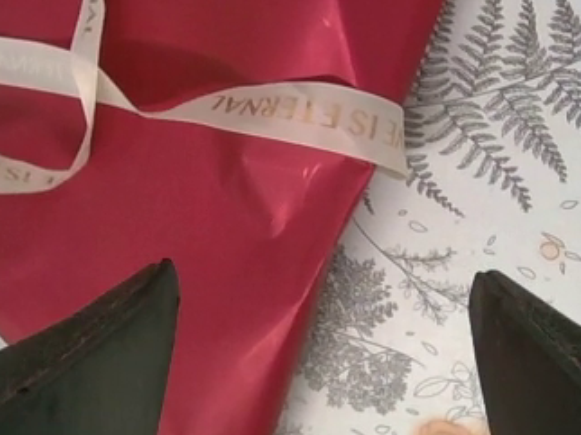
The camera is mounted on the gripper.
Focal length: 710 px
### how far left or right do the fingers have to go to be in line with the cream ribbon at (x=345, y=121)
right by 7 mm

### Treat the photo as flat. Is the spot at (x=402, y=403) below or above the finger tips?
below

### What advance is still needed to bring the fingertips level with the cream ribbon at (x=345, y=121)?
108 mm

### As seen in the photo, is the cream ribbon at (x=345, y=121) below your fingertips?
no

